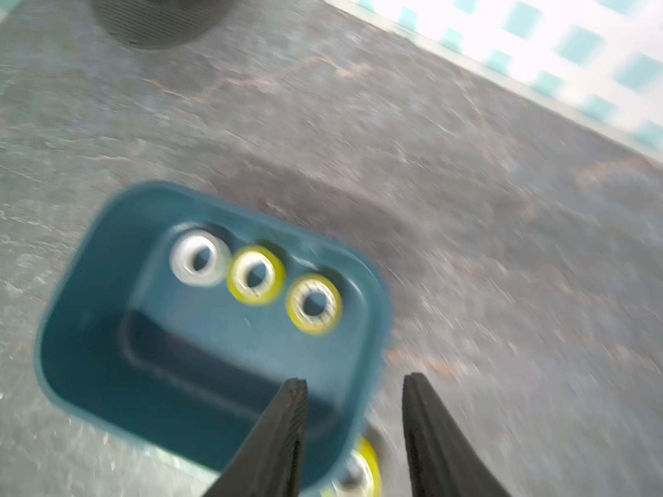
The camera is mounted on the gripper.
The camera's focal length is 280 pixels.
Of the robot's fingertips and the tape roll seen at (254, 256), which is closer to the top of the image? The tape roll seen at (254, 256).
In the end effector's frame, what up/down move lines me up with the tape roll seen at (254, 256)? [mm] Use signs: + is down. 38
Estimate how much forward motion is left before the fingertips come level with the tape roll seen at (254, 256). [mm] 163
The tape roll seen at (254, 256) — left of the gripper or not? Yes.
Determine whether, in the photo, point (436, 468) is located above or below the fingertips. Below.
